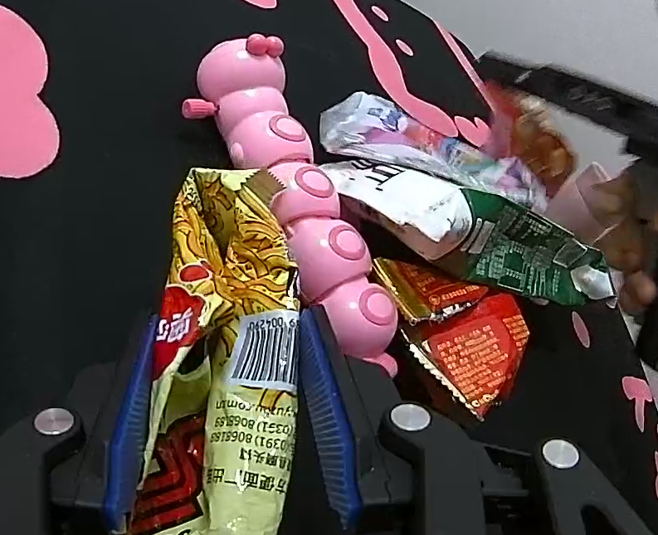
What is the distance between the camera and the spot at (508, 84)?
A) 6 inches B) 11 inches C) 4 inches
B
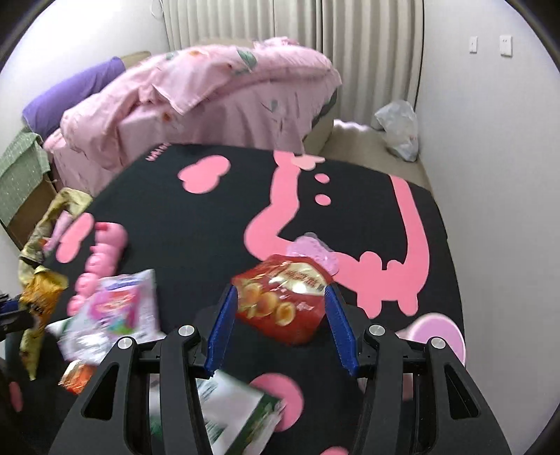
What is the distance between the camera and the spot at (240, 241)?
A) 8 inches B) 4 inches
A
